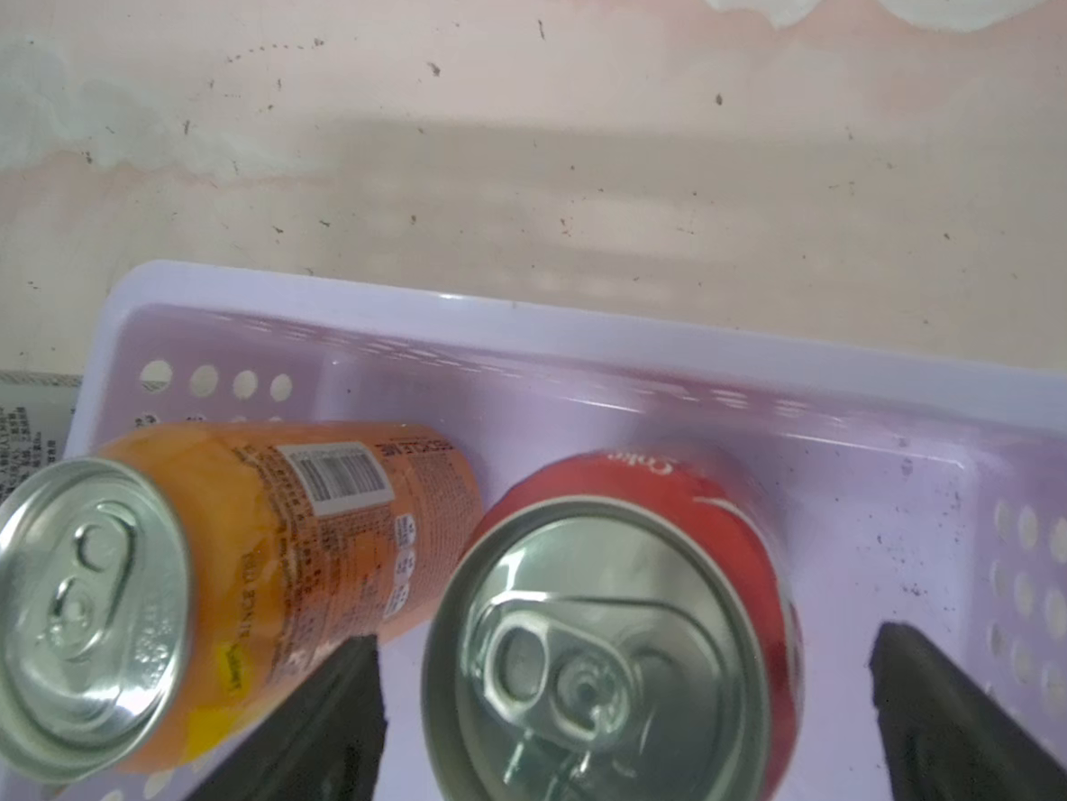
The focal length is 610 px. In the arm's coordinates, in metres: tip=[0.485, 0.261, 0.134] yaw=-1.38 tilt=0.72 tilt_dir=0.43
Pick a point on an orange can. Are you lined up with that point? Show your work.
Orange can: pixel (177, 568)
Going straight down, the gripper lands at: (627, 664)
Gap right in the image ≈ -0.086 m
Gap up in the image ≈ 0.010 m
Image right, in the arm's axes = (cos(yaw), sin(yaw)) = (cos(-1.38), sin(-1.38)) = (0.190, -0.982)
Image up, in the arm's axes = (-sin(yaw), cos(yaw)) = (0.982, 0.190)
Move = gap right · image right + gap up · image up = -0.086 · (0.190, -0.982) + 0.010 · (0.982, 0.190) = (-0.007, 0.086) m
Target = tip + move = (0.485, 0.261) + (-0.007, 0.086) = (0.478, 0.347) m
Distance to move = √((-0.007)² + 0.086²) = 0.086 m
Lined up (within 0.02 m)? 0.086 ≥ 0.02, so no
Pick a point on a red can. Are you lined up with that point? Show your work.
Red can: pixel (610, 674)
Going straight down, the gripper lands at: (627, 664)
Gap right in the image ≈ -0.002 m
Gap up in the image ≈ -0.001 m
Image right, in the arm's axes = (cos(yaw), sin(yaw)) = (cos(-1.38), sin(-1.38)) = (0.190, -0.982)
Image up, in the arm's axes = (-sin(yaw), cos(yaw)) = (0.982, 0.190)
Move = gap right · image right + gap up · image up = -0.002 · (0.190, -0.982) + (-0.001) · (0.982, 0.190) = (-0.001, 0.002) m
Target = tip + move = (0.485, 0.261) + (-0.001, 0.002) = (0.484, 0.263) m
Distance to move = √((-0.001)² + 0.002²) = 0.002 m
Lined up (within 0.02 m)? 0.002 < 0.02, so yes
